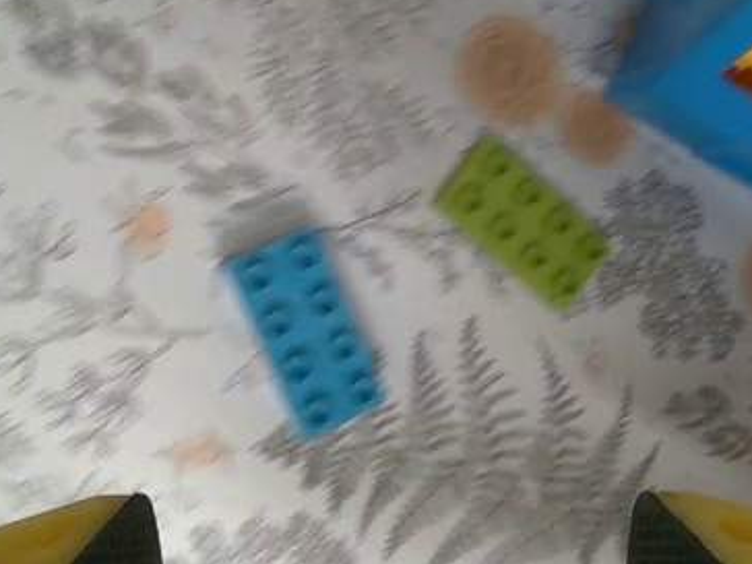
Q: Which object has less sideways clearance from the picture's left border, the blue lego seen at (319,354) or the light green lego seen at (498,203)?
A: the blue lego
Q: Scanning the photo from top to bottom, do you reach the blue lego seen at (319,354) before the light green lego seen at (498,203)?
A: no
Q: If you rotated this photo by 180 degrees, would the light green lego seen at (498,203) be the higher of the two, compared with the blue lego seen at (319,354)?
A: no
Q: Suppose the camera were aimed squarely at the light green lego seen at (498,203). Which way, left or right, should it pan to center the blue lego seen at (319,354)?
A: left
